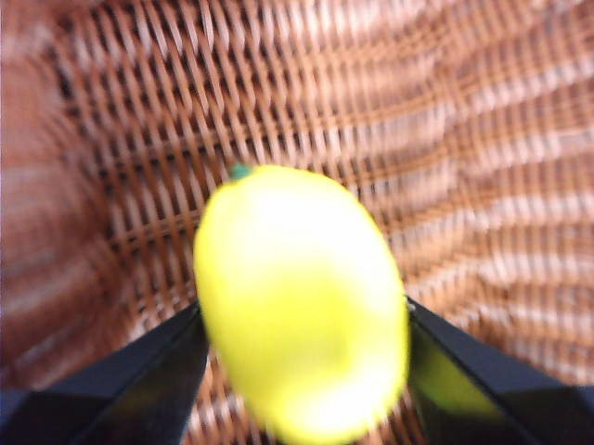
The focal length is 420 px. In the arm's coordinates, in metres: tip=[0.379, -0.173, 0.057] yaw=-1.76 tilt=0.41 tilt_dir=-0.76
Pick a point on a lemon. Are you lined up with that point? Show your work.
Lemon: at (302, 298)
Spot straight below the gripper: (307, 324)
Error right in the image ≈ -0.008 m
Error up in the image ≈ 0.014 m
Image right, in the arm's axes = (cos(yaw), sin(yaw)) = (cos(-1.76), sin(-1.76)) = (-0.188, -0.982)
Image up, in the arm's axes = (-sin(yaw), cos(yaw)) = (0.982, -0.188)
Move = error right × image right + error up × image up = -0.008 × (-0.188, -0.982) + 0.014 × (0.982, -0.188) = (0.015, 0.005) m
Goal = tip + move = (0.379, -0.173) + (0.015, 0.005) = (0.394, -0.168) m
Length of the move = √(0.015² + 0.005²) = 0.016 m
Lined up (within 0.02 m)? 0.016 < 0.02, so yes
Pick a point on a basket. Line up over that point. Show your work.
Basket: at (465, 139)
Spot straight below the gripper: (307, 324)
Error right in the image ≈ 0.069 m
Error up in the image ≈ 0.061 m
Image right, in the arm's axes = (cos(yaw), sin(yaw)) = (cos(-1.76), sin(-1.76)) = (-0.188, -0.982)
Image up, in the arm's axes = (-sin(yaw), cos(yaw)) = (0.982, -0.188)
Move = error right × image right + error up × image up = 0.069 × (-0.188, -0.982) + 0.061 × (0.982, -0.188) = (0.047, -0.079) m
Goal = tip + move = (0.379, -0.173) + (0.047, -0.079) = (0.426, -0.252) m
Length of the move = √(0.047² + (-0.079)²) = 0.092 m
Lined up before moving (within 0.02 m)? 0.092 ≥ 0.02, so no
